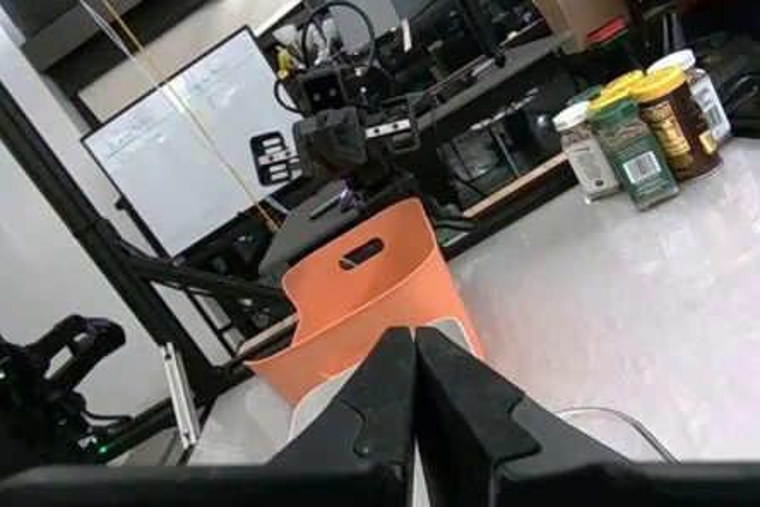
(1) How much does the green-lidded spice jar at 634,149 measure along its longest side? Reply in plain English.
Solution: 12.6 centimetres end to end.
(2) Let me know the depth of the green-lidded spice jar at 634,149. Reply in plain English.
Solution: Maybe 55.3 centimetres.
